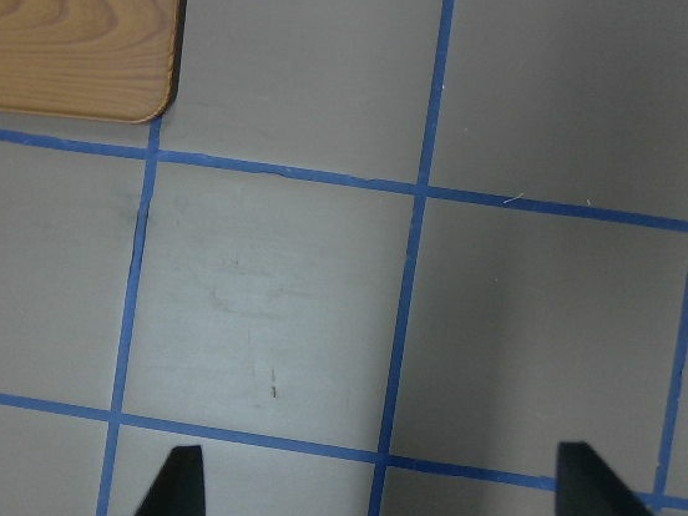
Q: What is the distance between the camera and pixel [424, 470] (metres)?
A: 0.513 m
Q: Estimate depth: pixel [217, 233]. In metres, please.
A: 0.512 m
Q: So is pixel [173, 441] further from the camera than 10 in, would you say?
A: yes
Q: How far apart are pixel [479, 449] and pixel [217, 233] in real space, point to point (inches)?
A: 11.8 in
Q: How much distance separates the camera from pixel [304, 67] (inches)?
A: 19.9 in
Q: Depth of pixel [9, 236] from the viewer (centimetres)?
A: 51.6 cm
